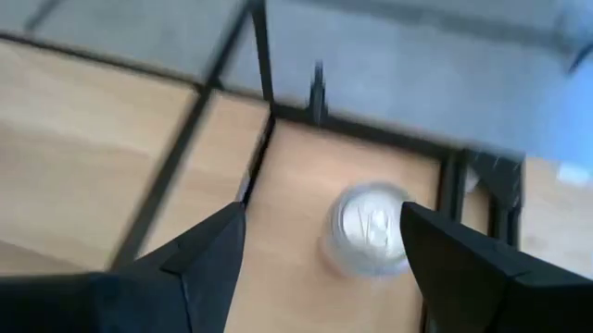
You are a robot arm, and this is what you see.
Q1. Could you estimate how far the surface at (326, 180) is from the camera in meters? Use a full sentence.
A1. The estimated depth of the surface at (326, 180) from the camera is 0.33 m.

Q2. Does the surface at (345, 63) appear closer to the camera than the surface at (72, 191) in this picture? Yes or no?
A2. no

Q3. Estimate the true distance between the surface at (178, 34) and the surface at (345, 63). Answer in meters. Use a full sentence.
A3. The segment joining the surface at (178, 34) and the surface at (345, 63) has a length of 0.84 m.

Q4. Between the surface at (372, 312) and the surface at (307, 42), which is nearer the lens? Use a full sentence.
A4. Of the surface at (307, 42) and the surface at (372, 312), the one in front from the camera's view is the surface at (372, 312).

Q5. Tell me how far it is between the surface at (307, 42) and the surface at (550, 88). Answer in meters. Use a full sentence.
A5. Measured point to point, the surface at (307, 42) and the surface at (550, 88) are 1.14 m apart.

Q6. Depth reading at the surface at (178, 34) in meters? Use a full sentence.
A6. From where the picture was taken, the surface at (178, 34) is about 1.50 m away.

